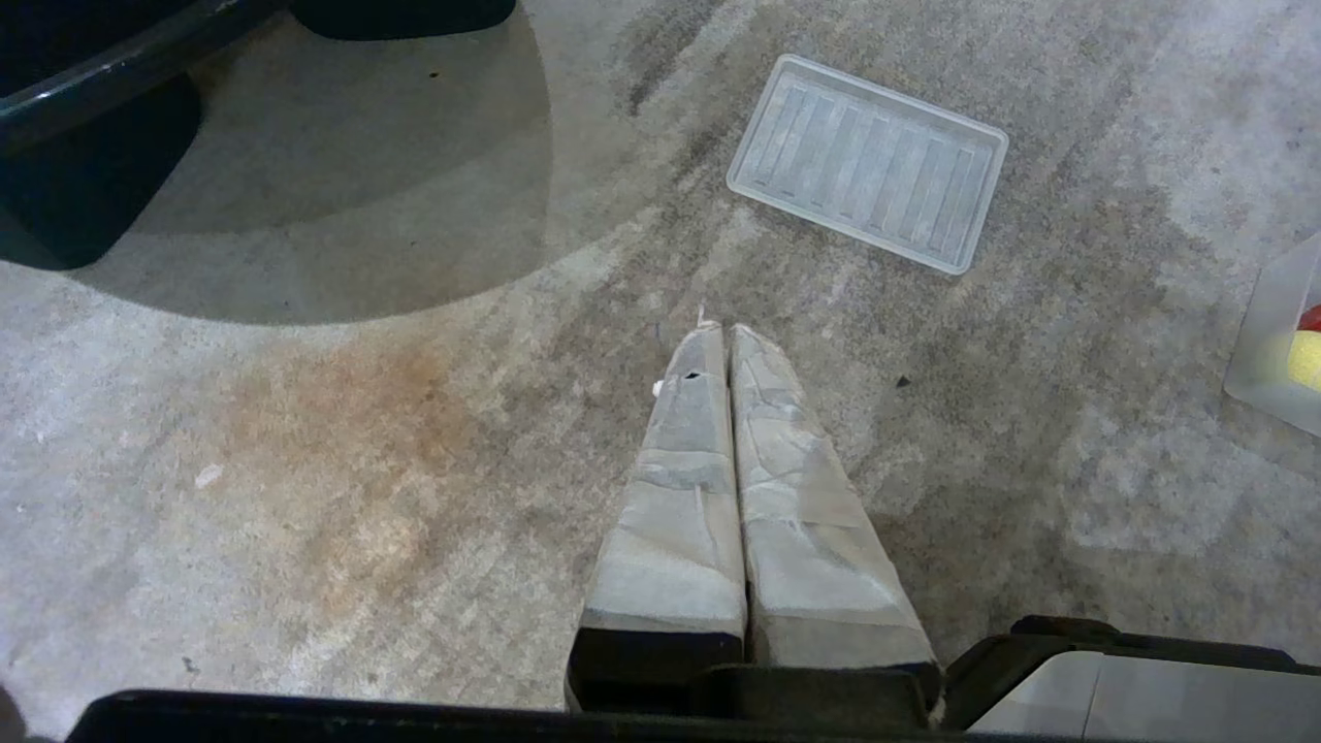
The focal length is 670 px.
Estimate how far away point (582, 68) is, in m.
0.751
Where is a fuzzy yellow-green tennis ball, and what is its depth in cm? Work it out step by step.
Pixel: (1305, 354)
Edges: (1304, 331), (1304, 385)
Apparent size = 385 - 331 = 54 px
True size ~ 5.1 cm
Distance = focal length * true size / apparent size = 670 * 5.1 / 54 = 63.3 cm
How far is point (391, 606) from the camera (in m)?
0.613
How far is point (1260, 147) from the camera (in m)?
0.735
